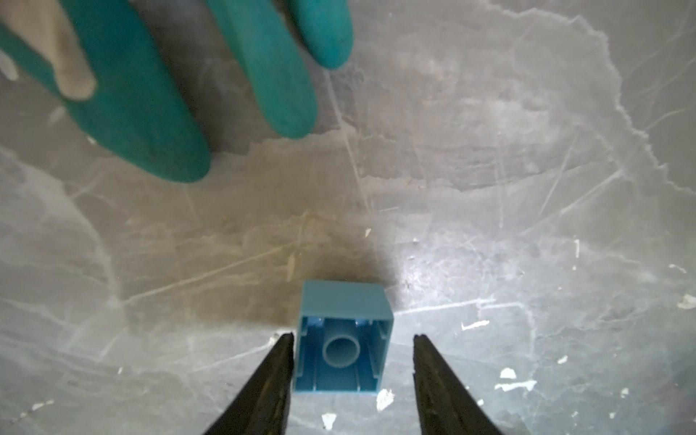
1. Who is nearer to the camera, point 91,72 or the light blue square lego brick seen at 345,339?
point 91,72
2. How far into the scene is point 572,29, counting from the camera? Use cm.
8.4
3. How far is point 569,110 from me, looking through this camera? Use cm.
9.2
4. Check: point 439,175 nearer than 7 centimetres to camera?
no
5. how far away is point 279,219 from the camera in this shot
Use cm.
9.1
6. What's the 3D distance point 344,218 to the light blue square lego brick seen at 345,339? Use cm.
4.2
